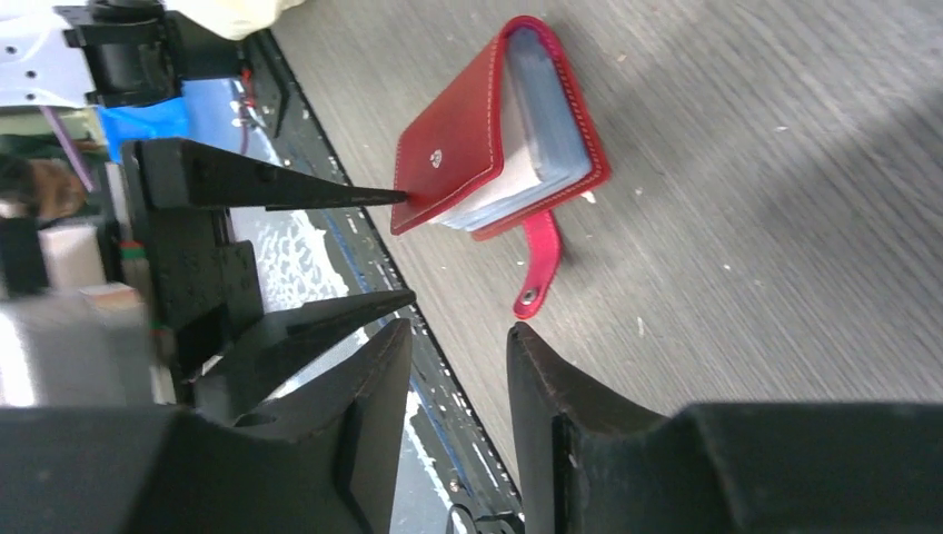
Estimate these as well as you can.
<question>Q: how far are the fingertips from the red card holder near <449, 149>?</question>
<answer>96 millimeters</answer>
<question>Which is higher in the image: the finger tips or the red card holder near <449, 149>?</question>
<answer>the red card holder near <449, 149></answer>
